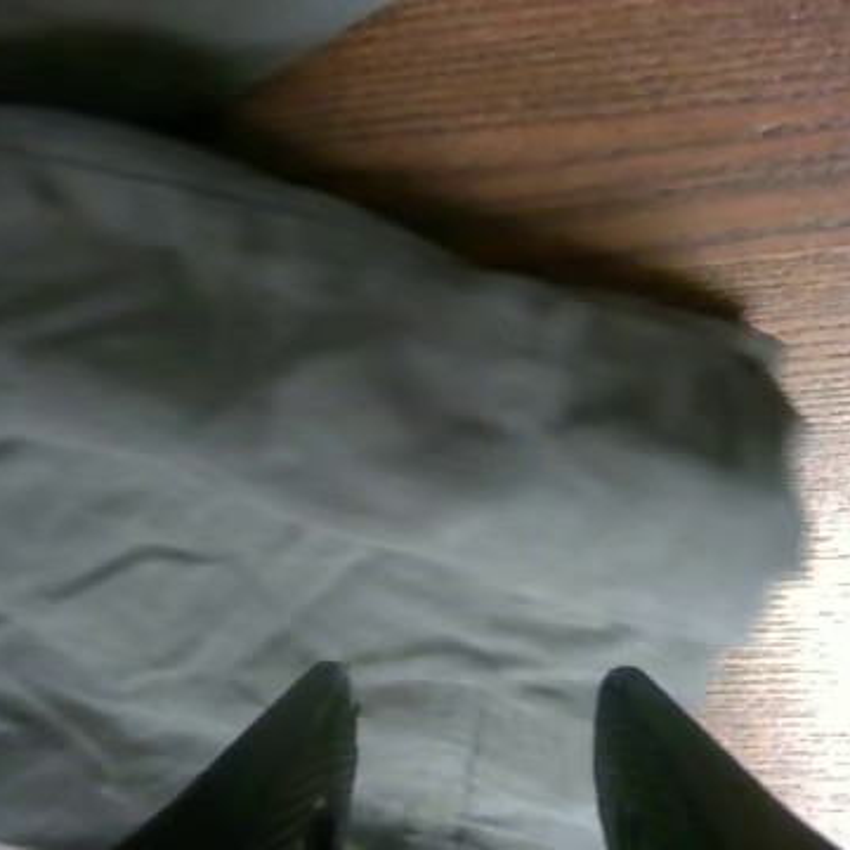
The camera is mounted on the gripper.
Operator: I need to point straight at the cloth near (199, 426). How much left/right, how much up/down, in centimetres?
Robot: Left: 5.9 centimeters and up: 0.2 centimeters
Operator: I need the approach-axis distance from the fingertips to the cloth near (199, 426). (Unit: centimetres)
Robot: 7.7 centimeters
